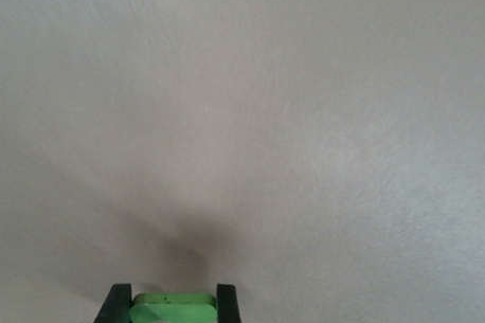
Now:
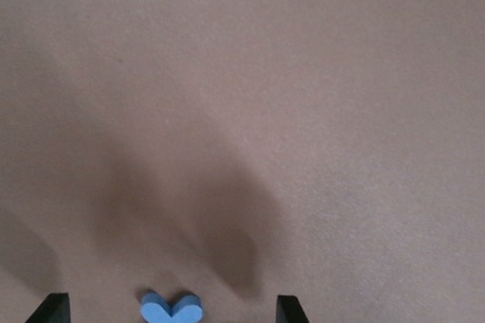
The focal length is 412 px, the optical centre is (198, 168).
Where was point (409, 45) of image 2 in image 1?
[340, 104]
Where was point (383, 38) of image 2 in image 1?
[314, 107]
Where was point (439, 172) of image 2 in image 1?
[419, 205]
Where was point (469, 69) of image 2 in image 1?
[407, 104]
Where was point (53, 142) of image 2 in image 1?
[60, 292]
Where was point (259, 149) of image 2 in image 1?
[239, 241]
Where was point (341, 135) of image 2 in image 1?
[309, 203]
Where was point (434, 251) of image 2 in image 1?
[446, 279]
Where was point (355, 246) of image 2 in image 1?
[364, 298]
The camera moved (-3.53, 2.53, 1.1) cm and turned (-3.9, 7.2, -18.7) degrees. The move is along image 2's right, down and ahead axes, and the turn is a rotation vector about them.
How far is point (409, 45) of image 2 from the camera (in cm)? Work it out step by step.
In image 1: (340, 104)
Lens distortion: small
With the camera's turn undone = (340, 104) rotated by (3.9, -7.2, 18.7) degrees = (303, 118)
Shift in x = 303 - 409 = -106 px
Pixels from centre = 303 - 198 = 105 px
Depth = (focal length * move right - pixels from centre * move ahead) / shift = (412 * (-3.53) - 105 * 1.1) / (-106) = (-1454.36 - 115.5) / (-106) = -1569.86 / (-106) = 14.8 cm
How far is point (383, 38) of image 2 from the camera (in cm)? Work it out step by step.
In image 1: (314, 107)
Lens distortion: small
With the camera's turn undone = (314, 107) rotated by (3.9, -7.2, 18.7) degrees = (279, 112)
Shift in x = 279 - 383 = -104 px
Pixels from centre = 279 - 198 = 81 px
Depth = (focal length * move right - pixels from centre * move ahead) / shift = (412 * (-3.53) - 81 * 1.1) / (-104) = (-1454.36 - 89.1) / (-104) = -1543.46 / (-104) = 14.8 cm
